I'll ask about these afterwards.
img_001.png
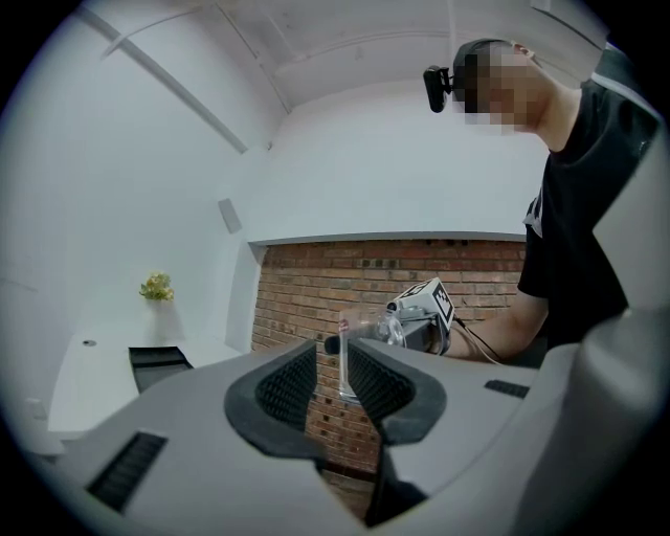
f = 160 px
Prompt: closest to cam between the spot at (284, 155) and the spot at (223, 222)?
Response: The spot at (223, 222).

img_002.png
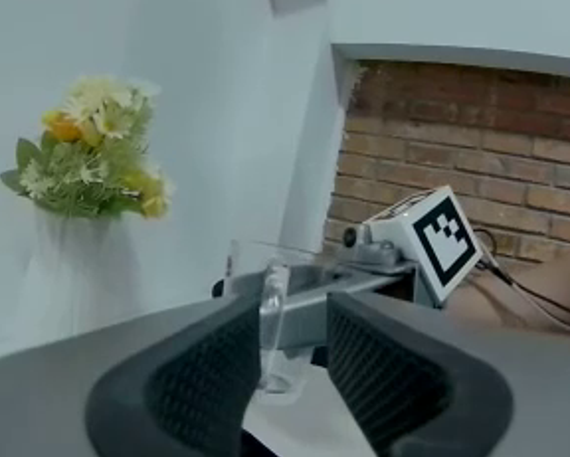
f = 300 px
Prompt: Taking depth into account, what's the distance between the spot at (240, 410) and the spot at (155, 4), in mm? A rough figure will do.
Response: 538mm.

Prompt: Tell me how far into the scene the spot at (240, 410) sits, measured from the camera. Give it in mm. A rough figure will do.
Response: 111mm.

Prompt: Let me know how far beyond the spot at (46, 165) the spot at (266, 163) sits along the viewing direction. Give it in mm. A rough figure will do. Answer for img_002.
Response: 440mm.

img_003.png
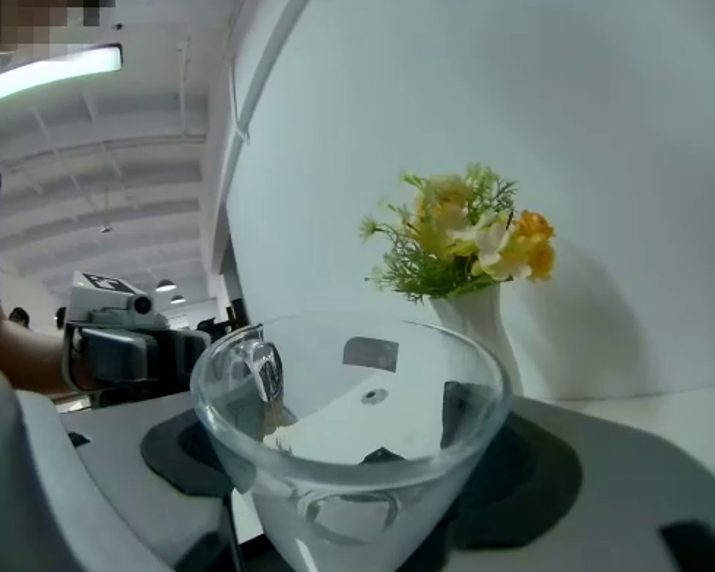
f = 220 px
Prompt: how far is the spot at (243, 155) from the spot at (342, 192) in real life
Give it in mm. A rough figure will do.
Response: 1120mm.

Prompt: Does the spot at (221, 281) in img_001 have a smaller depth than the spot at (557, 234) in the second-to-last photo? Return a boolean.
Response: False

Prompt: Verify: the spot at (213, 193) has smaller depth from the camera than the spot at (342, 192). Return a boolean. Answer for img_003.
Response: False

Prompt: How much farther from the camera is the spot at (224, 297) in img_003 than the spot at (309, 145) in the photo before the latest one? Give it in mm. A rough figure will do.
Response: 4168mm.

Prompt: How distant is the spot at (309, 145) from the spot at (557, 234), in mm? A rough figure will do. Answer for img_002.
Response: 606mm.

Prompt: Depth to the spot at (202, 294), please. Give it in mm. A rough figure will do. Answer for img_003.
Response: 5135mm.

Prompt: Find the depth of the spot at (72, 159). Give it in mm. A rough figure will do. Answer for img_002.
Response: 191mm.

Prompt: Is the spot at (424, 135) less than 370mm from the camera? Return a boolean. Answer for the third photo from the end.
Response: False

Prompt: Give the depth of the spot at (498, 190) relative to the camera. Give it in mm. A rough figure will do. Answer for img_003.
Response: 190mm.

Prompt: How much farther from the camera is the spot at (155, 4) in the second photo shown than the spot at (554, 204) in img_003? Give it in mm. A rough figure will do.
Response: 141mm.

